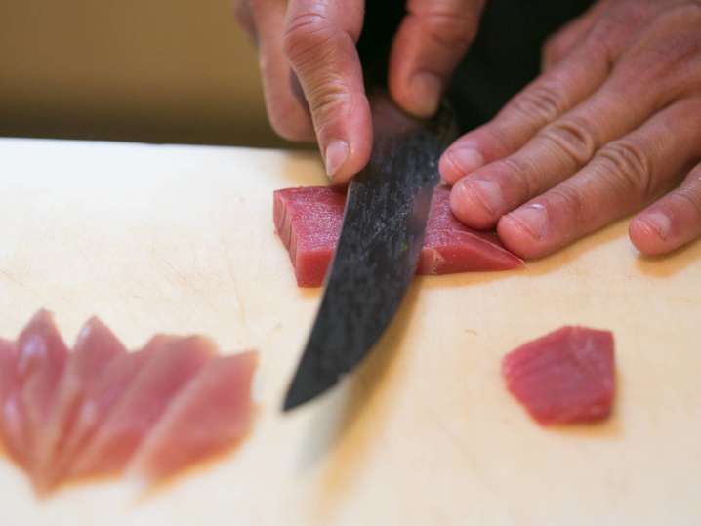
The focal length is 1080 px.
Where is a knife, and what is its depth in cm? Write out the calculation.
Position in the image: (374, 247)
Edges: (292, 408), (444, 106)
Size in pixels = √((444 − 292)² + (408 − 106)²) = 338 px
Physical size ≈ 12.5 cm
Depth = focal length × physical size ÷ size in pixels = 1080 × 12.5 ÷ 338 = 39.9 cm
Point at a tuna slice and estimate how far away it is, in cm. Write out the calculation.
Position in the image: (324, 229)
Edges: (275, 223), (521, 261)
Size in pixels = √((521 − 275)² + (261 − 223)²) = 249 px
Physical size ≈ 9.5 cm
Depth = focal length × physical size ÷ size in pixels = 1080 × 9.5 ÷ 249 = 41.2 cm
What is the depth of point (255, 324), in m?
0.388
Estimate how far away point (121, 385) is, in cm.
35.9
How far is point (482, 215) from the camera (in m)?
0.421
